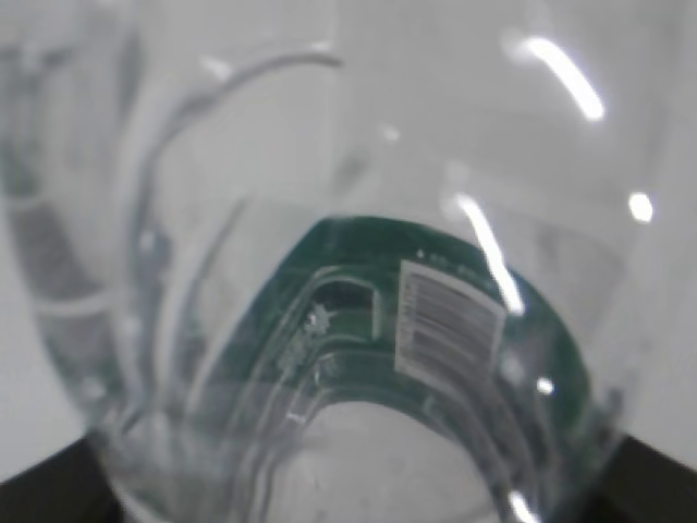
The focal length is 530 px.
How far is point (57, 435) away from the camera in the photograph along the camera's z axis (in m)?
0.347

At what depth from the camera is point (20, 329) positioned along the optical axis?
328 mm

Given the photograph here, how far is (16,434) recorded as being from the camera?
33.3 centimetres

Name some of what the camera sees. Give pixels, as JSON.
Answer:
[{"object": "barcode", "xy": [447, 315]}]
